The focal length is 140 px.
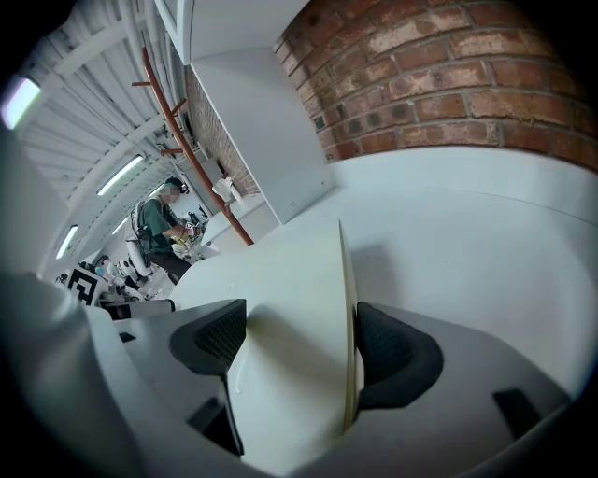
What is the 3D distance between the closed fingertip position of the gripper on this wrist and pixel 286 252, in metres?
0.041

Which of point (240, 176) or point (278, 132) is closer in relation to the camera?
point (278, 132)

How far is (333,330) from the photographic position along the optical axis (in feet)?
0.224

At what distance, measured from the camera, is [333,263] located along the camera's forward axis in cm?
9.8

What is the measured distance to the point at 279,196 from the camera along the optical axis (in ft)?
1.196

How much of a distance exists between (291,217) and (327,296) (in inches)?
13.01

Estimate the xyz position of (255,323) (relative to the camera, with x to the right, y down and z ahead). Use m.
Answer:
(-0.032, 0.062, 0.088)

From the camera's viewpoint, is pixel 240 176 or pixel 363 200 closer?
pixel 363 200

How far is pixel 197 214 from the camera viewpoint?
4977 mm

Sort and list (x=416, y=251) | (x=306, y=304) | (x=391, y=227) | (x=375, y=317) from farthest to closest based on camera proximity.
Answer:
(x=391, y=227), (x=416, y=251), (x=306, y=304), (x=375, y=317)

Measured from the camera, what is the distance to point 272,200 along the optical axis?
35.7 centimetres

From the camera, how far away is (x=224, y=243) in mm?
845

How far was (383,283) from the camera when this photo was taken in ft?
0.502

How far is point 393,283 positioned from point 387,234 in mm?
87

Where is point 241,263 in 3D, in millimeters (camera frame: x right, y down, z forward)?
(-59, 27, 132)

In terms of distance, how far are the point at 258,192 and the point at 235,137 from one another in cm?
119.8

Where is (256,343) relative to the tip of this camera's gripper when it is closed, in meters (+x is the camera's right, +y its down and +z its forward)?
(-0.022, 0.017, -0.030)

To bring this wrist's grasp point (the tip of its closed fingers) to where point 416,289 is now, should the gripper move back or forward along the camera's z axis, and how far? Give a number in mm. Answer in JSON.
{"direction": "forward", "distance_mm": 21}

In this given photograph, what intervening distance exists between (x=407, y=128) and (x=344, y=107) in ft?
0.616

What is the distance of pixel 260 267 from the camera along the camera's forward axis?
0.119m

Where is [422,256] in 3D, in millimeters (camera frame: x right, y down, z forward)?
(156, 26, 150)

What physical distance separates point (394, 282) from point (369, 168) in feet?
0.968

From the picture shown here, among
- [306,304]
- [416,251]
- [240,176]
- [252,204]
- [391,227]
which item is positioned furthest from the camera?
[240,176]

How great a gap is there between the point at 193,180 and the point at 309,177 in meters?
2.208

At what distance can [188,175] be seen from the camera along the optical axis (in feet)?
5.538

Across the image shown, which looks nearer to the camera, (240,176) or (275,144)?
(275,144)

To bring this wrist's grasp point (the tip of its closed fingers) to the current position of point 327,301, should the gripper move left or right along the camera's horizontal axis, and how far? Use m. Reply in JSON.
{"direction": "right", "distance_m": 0.023}
